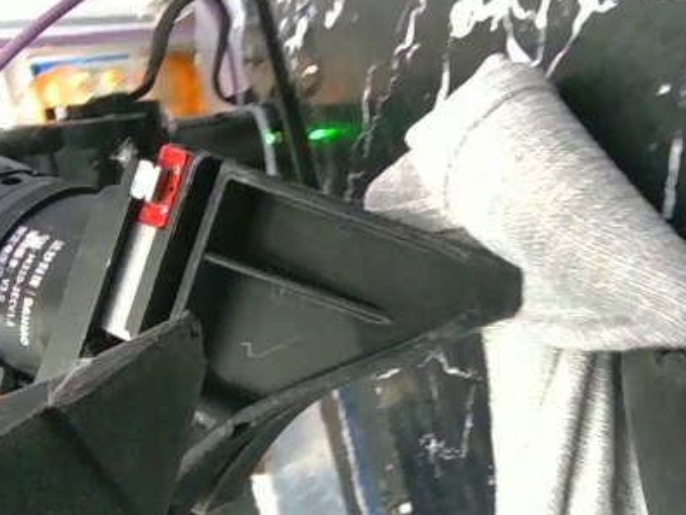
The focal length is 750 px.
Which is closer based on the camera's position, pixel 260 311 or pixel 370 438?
pixel 260 311

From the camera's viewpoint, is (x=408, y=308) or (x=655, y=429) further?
(x=408, y=308)

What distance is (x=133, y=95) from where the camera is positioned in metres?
0.413

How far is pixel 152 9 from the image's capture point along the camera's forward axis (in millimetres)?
675

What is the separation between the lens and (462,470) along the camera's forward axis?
28.0 cm

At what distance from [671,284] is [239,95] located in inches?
14.79

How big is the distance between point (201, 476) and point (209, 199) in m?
0.072

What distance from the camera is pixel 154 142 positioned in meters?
0.404

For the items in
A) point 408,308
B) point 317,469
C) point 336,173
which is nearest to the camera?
point 408,308

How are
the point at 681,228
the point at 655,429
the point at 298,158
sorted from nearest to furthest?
the point at 655,429 → the point at 681,228 → the point at 298,158

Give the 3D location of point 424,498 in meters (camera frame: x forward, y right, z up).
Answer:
(0.326, 0.036, -0.105)

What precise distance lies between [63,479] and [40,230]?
13.0cm

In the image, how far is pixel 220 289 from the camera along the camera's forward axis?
0.661ft

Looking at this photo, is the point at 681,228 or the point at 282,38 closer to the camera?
the point at 681,228

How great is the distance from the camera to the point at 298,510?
63.9cm

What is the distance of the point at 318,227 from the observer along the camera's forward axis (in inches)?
7.71

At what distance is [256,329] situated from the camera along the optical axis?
201 millimetres

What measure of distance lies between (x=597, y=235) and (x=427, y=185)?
0.166 feet

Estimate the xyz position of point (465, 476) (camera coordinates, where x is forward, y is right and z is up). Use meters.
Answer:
(0.279, 0.046, -0.082)

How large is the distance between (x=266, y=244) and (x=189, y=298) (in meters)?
0.024

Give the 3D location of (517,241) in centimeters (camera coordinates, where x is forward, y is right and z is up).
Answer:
(16.7, 4.0, 0.4)

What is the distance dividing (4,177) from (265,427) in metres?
0.107

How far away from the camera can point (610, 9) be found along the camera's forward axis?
6.13 inches
